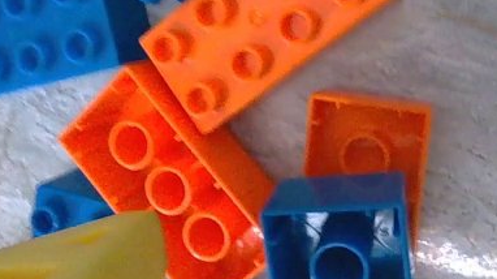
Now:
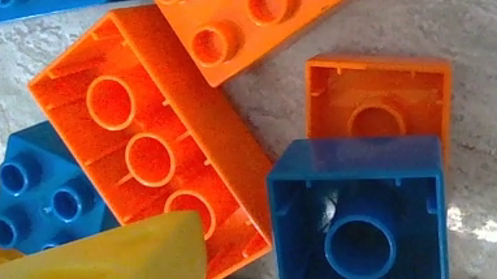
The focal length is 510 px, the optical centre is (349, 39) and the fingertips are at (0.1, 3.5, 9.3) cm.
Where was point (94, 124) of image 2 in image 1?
[117, 165]
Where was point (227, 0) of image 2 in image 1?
[213, 61]
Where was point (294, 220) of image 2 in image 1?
[284, 249]
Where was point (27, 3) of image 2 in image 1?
[50, 70]
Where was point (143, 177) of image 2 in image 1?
[162, 207]
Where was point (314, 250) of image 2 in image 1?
[301, 274]
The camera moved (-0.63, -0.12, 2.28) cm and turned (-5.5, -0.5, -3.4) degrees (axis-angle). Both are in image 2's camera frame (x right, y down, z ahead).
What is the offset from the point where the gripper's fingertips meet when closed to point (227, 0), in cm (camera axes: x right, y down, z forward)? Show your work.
Match in image 1: (213, 61)
Lens distortion: small
Corrected for the turn = (213, 61) rotated by (5.5, 0.5, 3.4) degrees = (218, 4)
Disparity in x = 218 − 227 = -9 px, too small to triangulate
Depth ≈ 10.8 cm
Right of the camera = (x − centre x) × depth / focal length = (227 − 349) × 10.8 / 510 = -2.6 cm
Down from the camera = (y − centre y) × depth / focal length = (0 − 39) × 10.8 / 510 = -0.8 cm
From the fingertips = (right, down, depth) − fingertips = (-2.6, -0.8, 10.8) − (0.1, 3.5, 9.3) = (-2.7, -4.3, 1.5) cm
Between the fingers? no
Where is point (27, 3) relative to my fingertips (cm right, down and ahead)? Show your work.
Match in image 1: (50, 70)
Lens distortion: small
Corrected for the turn = (50, 70) rotated by (5.5, 0.5, 3.4) degrees = (56, 3)
Disparity in x = 56 − 27 = 29 px
Pixels from centre = 56 − 349 = -293 px
Depth = (focal length × move right − pixels from centre × move ahead) / disparity = (510 × (-0.63) − (-293) × 2.28) / 29 = (-321.3 − (-668.04)) / 29 = 346.74 / 29 = 12.0 cm
Right of the camera = (x − centre x) × depth / focal length = (27 − 349) × 12.0 / 510 = -7.6 cm
Down from the camera = (y − centre y) × depth / focal length = (3 − 39) × 12.0 / 510 = -0.8 cm
From the fingertips = (right, down, depth) − fingertips = (-7.6, -0.8, 12.0) − (0.1, 3.5, 9.3) = (-7.7, -4.3, 2.7) cm
Between the fingers? no
